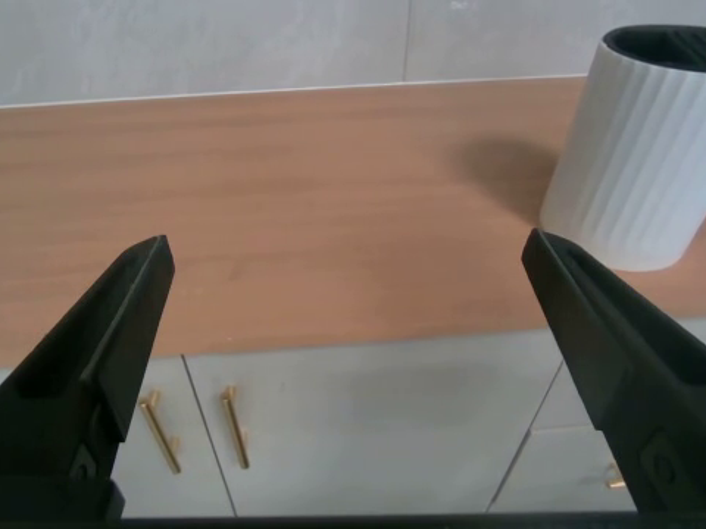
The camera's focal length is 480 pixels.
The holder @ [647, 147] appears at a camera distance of 0.42 meters.
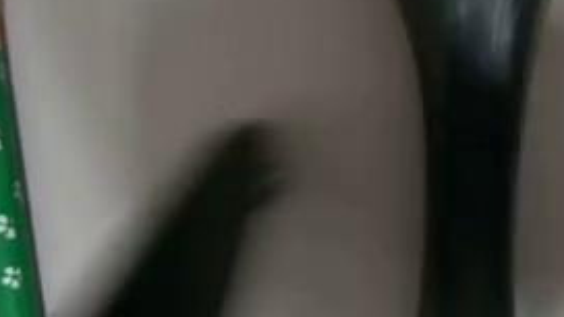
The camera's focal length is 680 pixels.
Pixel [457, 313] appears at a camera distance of 0.12 meters.
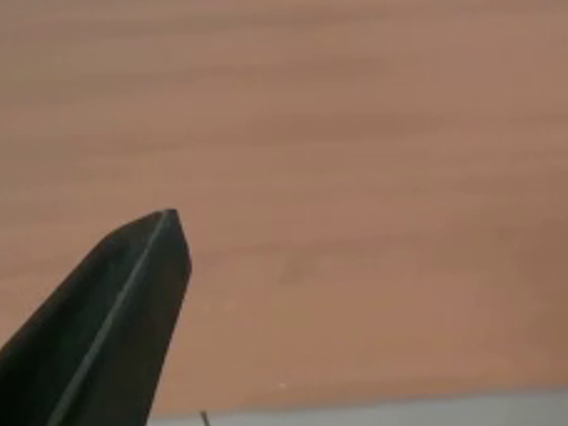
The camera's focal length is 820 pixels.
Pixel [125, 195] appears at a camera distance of 0.58 meters.
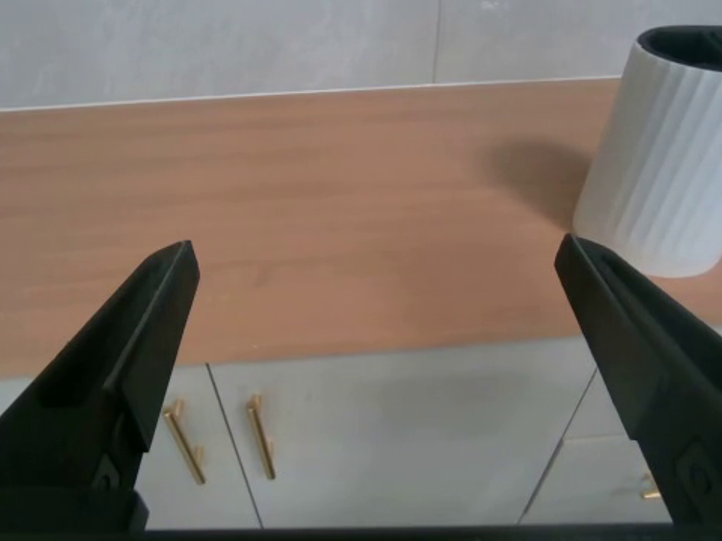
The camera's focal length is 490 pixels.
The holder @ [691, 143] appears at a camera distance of 0.40 meters.
